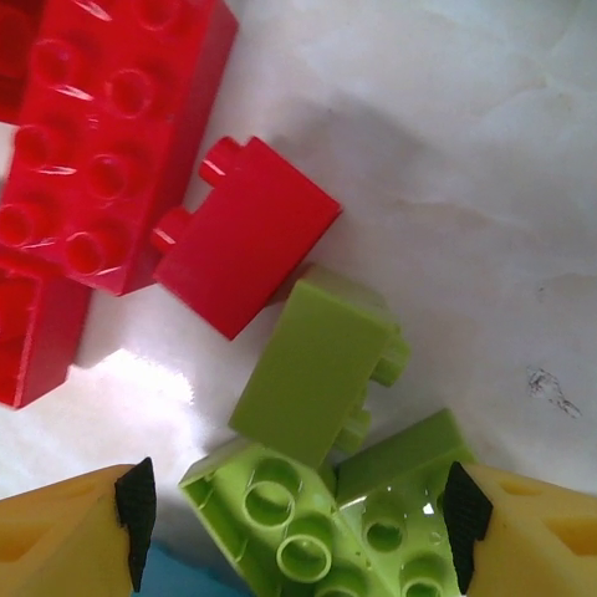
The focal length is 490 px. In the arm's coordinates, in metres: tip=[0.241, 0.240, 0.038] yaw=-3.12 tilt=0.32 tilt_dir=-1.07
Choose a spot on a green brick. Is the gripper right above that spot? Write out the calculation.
Green brick: at (389, 485)
Going straight down, the gripper lands at: (315, 423)
Gap right in the image ≈ 0.018 m
Gap up in the image ≈ -0.005 m
Image right, in the arm's axes = (cos(yaw), sin(yaw)) = (cos(-3.12), sin(-3.12)) = (-1.000, -0.022)
Image up, in the arm's axes = (-sin(yaw), cos(yaw)) = (0.022, -1.000)
Move = gap right × image right + gap up × image up = 0.018 × (-1.000, -0.022) + (-0.005) × (0.022, -1.000) = (-0.018, 0.005) m
Target = tip + move = (0.241, 0.240) + (-0.018, 0.005) = (0.223, 0.245) m
Distance to move = √((-0.018)² + 0.005²) = 0.019 m
Lined up (within 0.02 m)? 0.019 < 0.02, so yes
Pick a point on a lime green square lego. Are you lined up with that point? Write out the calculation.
Lime green square lego: at (337, 341)
Going straight down, the gripper lands at: (315, 423)
Gap right in the image ≈ 0.008 m
Gap up in the image ≈ 0.029 m
Image right, in the arm's axes = (cos(yaw), sin(yaw)) = (cos(-3.12), sin(-3.12)) = (-1.000, -0.022)
Image up, in the arm's axes = (-sin(yaw), cos(yaw)) = (0.022, -1.000)
Move = gap right × image right + gap up × image up = 0.008 × (-1.000, -0.022) + 0.029 × (0.022, -1.000) = (-0.007, -0.029) m
Target = tip + move = (0.241, 0.240) + (-0.007, -0.029) = (0.234, 0.211) m
Distance to move = √((-0.007)² + (-0.029)²) = 0.030 m
Lined up (within 0.02 m)? 0.030 ≥ 0.02, so no
